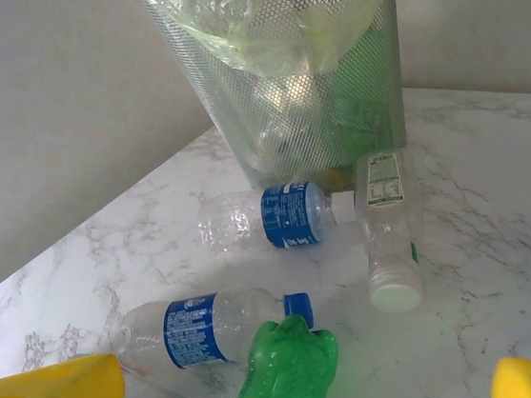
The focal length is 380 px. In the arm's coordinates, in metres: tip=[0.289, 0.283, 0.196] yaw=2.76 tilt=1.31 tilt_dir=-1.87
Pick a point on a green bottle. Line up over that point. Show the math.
Green bottle: pixel (281, 390)
Spot straight below the gripper: below the image
Error right in the image ≈ -0.053 m
Error up in the image ≈ 0.062 m
Image right, in the arm's axes = (cos(yaw), sin(yaw)) = (cos(2.76), sin(2.76)) = (-0.928, 0.372)
Image up, in the arm's axes = (-sin(yaw), cos(yaw)) = (-0.372, -0.928)
Move = error right * image right + error up * image up = -0.053 * (-0.928, 0.372) + 0.062 * (-0.372, -0.928) = (0.026, -0.077) m
Target = tip + move = (0.289, 0.283) + (0.026, -0.077) = (0.315, 0.206) m
Distance to move = sqrt(0.026^2 + (-0.077)^2) = 0.081 m
Lined up before the move (within 0.02 m)? 0.081 >= 0.02, so no
